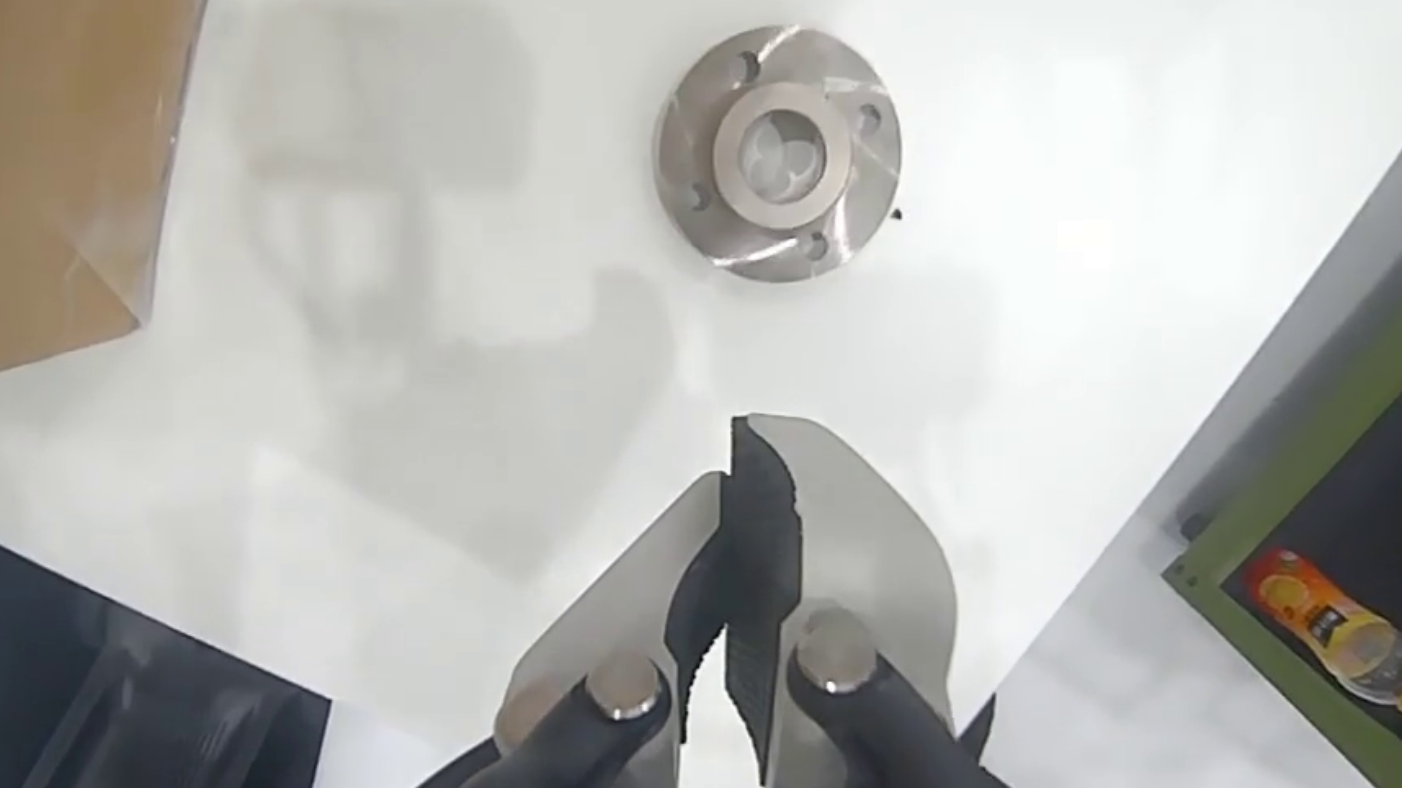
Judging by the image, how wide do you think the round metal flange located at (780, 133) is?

Somewhere near 5.8 centimeters.

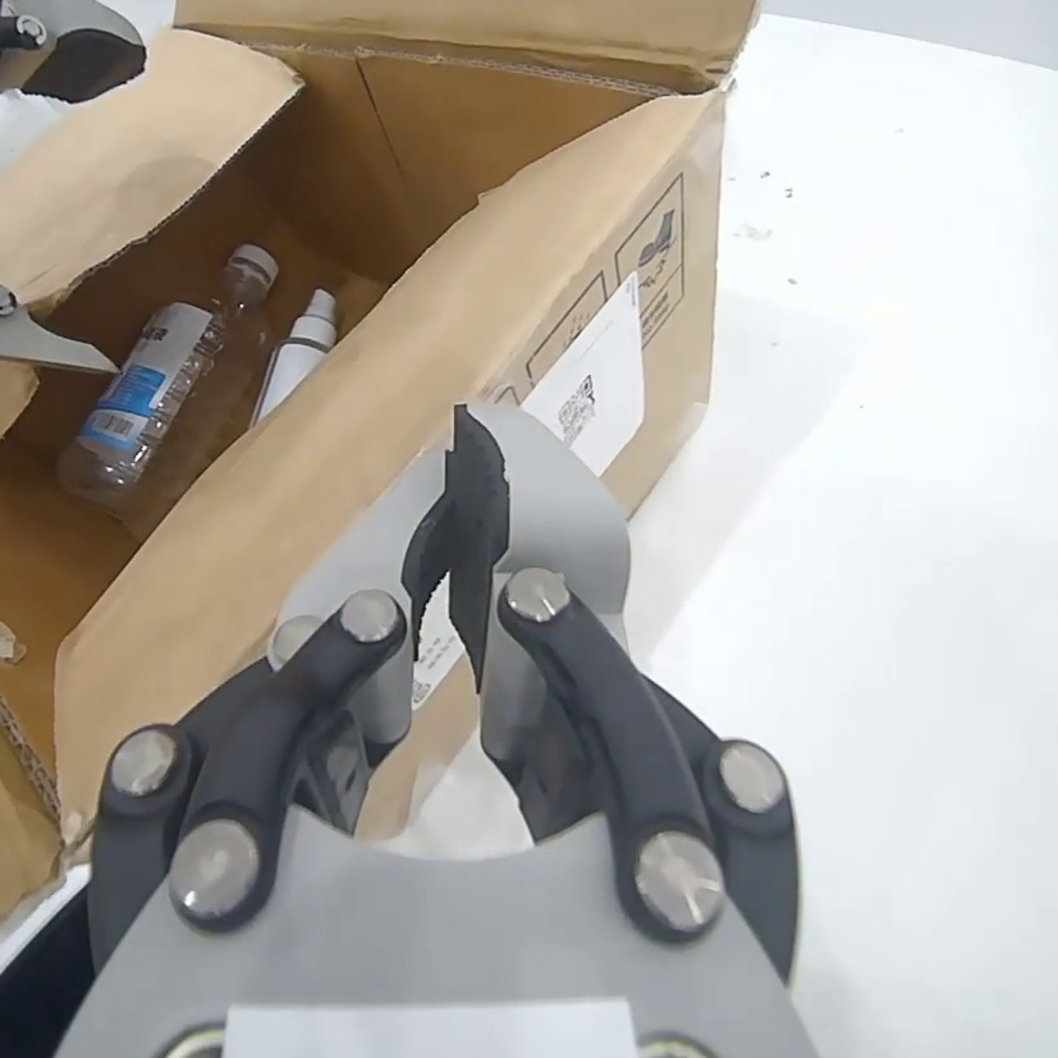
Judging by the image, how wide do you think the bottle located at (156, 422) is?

Somewhere near 6.0 centimeters.

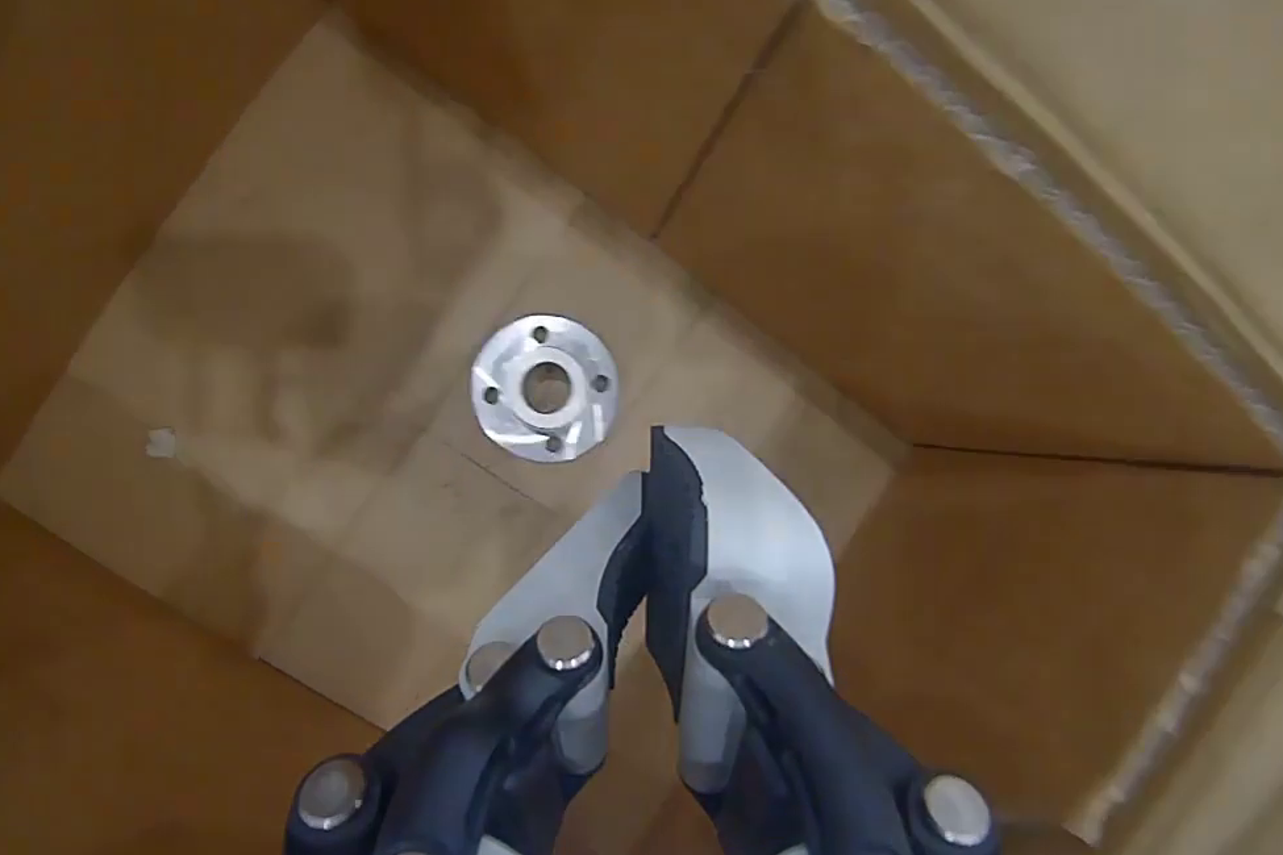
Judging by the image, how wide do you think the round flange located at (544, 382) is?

Somewhere near 5.5 centimeters.

